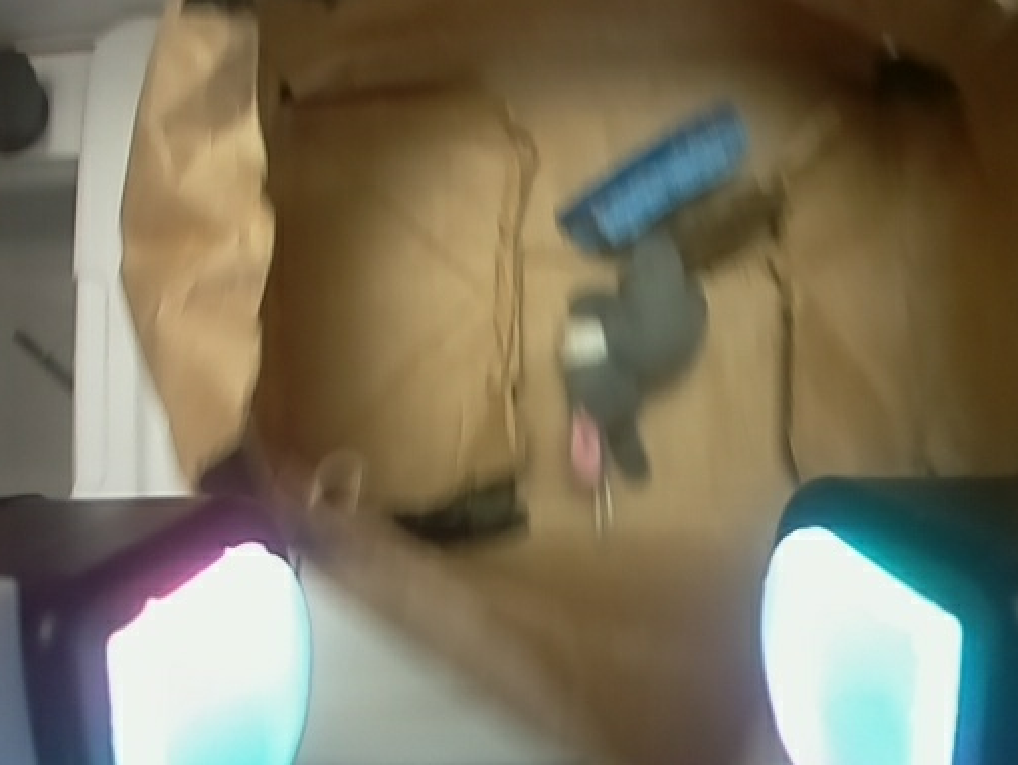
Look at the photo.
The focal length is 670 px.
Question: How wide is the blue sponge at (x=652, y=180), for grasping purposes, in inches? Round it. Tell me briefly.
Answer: The blue sponge at (x=652, y=180) is approximately 1 inch in width.

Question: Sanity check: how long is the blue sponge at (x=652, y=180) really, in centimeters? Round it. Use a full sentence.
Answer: At its longest, the blue sponge at (x=652, y=180) measures roughly 7 centimeters.

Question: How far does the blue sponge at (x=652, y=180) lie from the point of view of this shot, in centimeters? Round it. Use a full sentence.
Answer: From the lens, the blue sponge at (x=652, y=180) is about 23 centimeters away.

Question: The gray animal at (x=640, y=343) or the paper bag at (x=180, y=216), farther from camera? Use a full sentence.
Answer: Measured from the camera, the farther of the gray animal at (x=640, y=343) and the paper bag at (x=180, y=216) is the gray animal.

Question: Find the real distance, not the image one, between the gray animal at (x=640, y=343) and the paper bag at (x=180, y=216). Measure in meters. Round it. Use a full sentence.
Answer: The segment joining the gray animal at (x=640, y=343) and the paper bag at (x=180, y=216) has a length of 0.14 meters.

